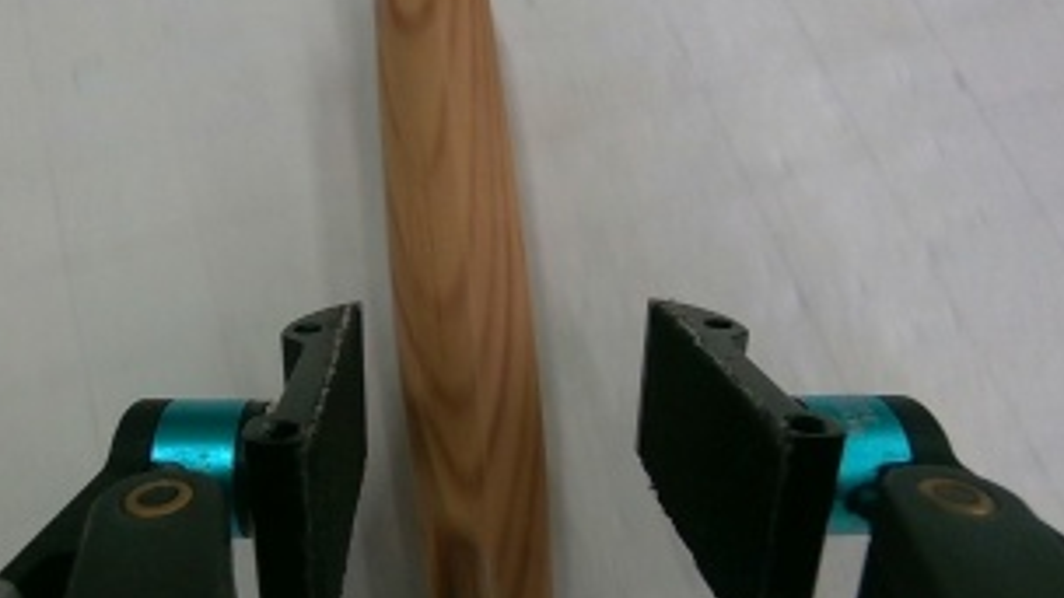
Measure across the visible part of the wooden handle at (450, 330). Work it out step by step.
Physical size ≈ 2.0 cm
Edge pixels: (396, 335), (532, 323)
Apparent size = sqrt((532 - 396)^2 + (335 - 323)^2) = 137 px
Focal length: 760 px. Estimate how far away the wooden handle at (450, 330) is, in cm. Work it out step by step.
Depth = focal length * physical size / apparent size = 760 * 2.0 / 137 = 11.1 cm
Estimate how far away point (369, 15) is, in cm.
14.5
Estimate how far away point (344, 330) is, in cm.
9.2
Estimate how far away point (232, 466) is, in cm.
7.4
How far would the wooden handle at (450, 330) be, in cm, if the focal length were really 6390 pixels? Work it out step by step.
Depth = focal length * physical size / apparent size = 6390 * 2.0 / 137 = 93.3 cm
